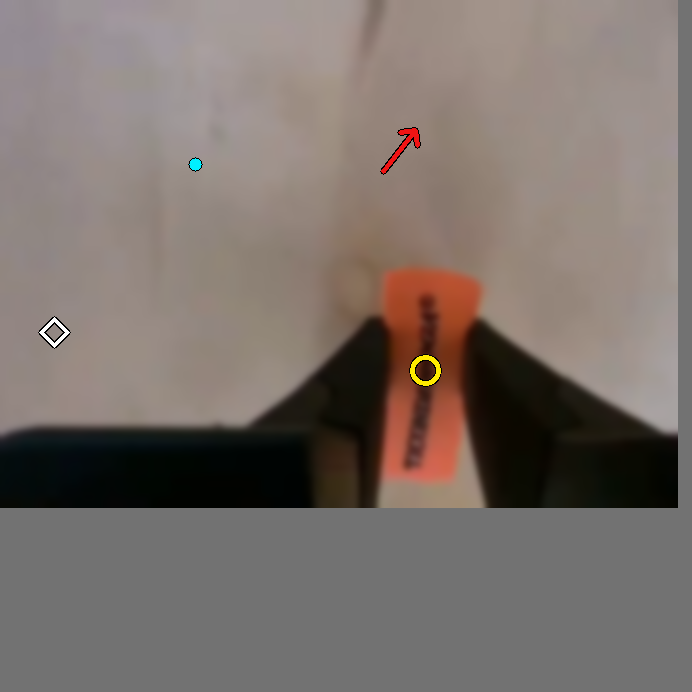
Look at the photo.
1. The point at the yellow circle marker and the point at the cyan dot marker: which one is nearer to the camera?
the point at the yellow circle marker
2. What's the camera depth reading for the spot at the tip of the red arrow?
125 mm
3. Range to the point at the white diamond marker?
138 mm
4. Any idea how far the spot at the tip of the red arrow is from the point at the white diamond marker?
118 mm
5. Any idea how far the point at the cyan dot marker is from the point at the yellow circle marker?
81 mm
